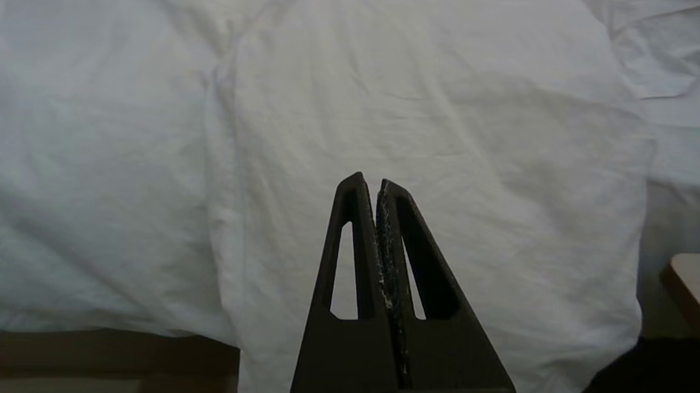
[INFO] the point at x=266, y=179-the point at x=574, y=46 closer to camera: The point at x=266, y=179
[INFO] camera-to-point at x=375, y=73 distance: 11.8 in
[INFO] more distant of the point at x=27, y=271 / the point at x=227, y=189: The point at x=27, y=271
[INFO] est. distance the point at x=574, y=46 to the point at x=375, y=73: 6.2 in
[INFO] depth gap the point at x=135, y=42 vs the point at x=483, y=288: 3.2 in
